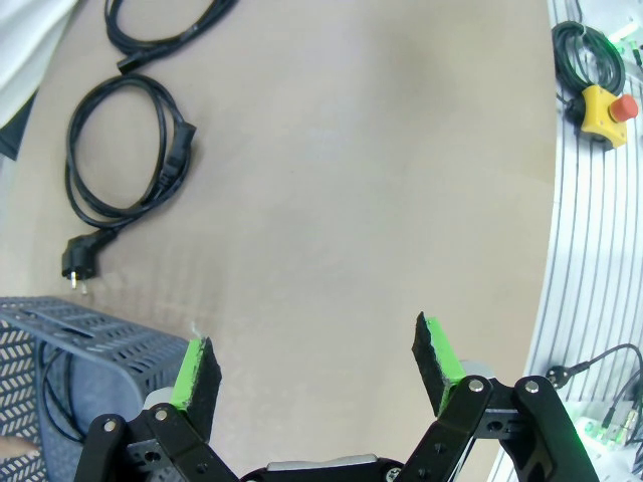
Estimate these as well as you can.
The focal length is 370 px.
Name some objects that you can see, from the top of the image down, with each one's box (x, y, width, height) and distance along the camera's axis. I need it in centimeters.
1. black power cable: [104, 0, 132, 73]; 30.8 cm
2. black power cable: [552, 21, 74, 76]; 42.8 cm
3. black power cable: [62, 74, 134, 213]; 28.7 cm
4. gray plastic basket: [0, 297, 187, 185]; 19.3 cm
5. black power cable: [547, 343, 96, 101]; 41.0 cm

